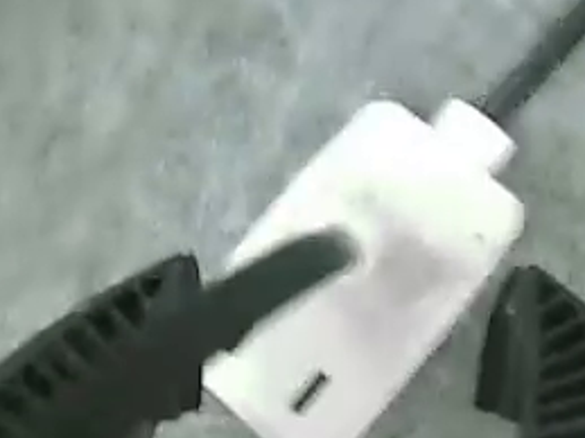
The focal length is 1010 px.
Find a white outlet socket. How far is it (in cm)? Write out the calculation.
Pixel: (367, 272)
Edge pixels: (235, 416), (488, 118)
Apparent size = sqrt((488 - 235)^2 + (416 - 118)^2) = 391 px
Physical size ≈ 5.8 cm
Depth = focal length * physical size / apparent size = 1010 * 5.8 / 391 = 15.0 cm
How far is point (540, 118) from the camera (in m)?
0.168
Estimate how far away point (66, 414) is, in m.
0.095
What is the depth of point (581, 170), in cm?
16.8
